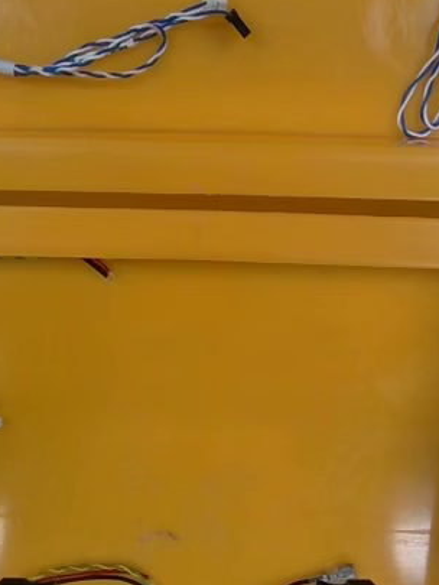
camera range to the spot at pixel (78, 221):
6.6 inches
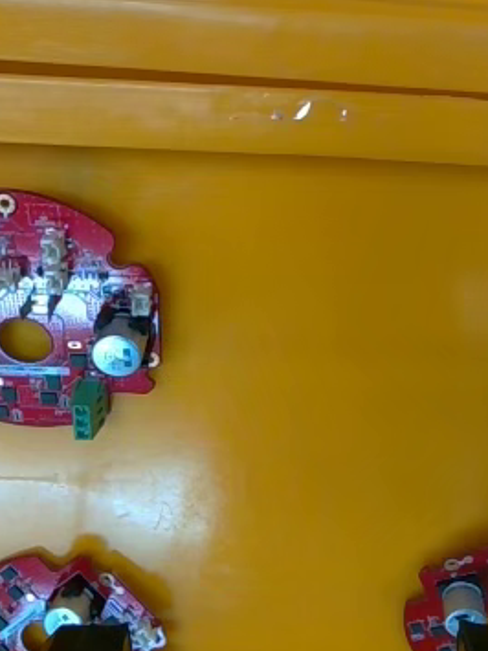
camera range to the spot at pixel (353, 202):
9.2 inches
